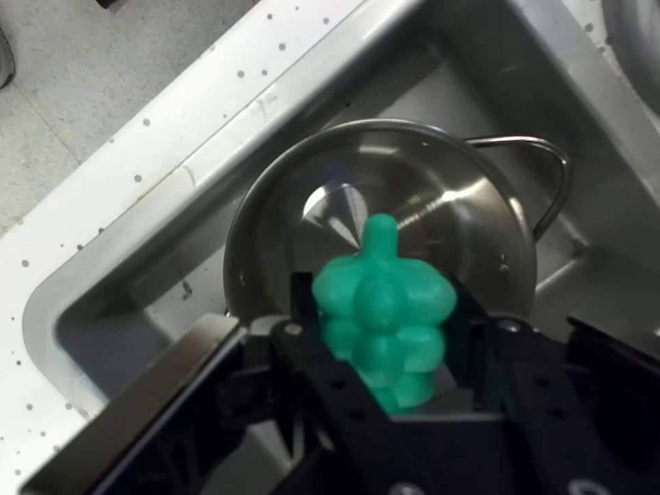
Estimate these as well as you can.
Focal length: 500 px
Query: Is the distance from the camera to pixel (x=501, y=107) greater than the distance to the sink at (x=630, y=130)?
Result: Yes
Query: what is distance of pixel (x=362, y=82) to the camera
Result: Approximately 22.7 centimetres
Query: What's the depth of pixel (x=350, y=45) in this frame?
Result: Approximately 18.6 centimetres
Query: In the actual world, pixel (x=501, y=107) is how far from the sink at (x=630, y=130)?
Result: Approximately 5.5 centimetres
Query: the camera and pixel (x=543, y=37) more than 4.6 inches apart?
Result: Yes
